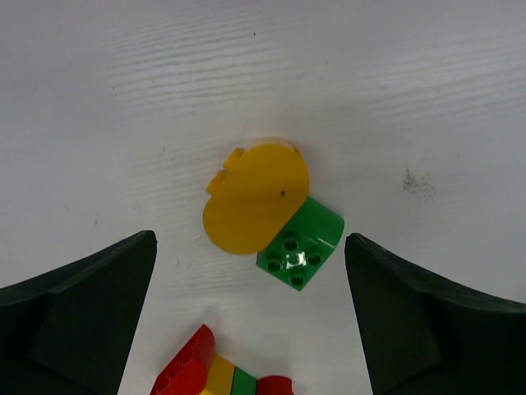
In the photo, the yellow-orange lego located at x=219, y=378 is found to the left of the gripper.
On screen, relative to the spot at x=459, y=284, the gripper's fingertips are higher.
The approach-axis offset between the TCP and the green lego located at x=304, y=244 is 12 millimetres.
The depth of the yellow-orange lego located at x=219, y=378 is 213 millimetres.
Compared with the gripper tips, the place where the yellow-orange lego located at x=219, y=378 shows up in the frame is lower.
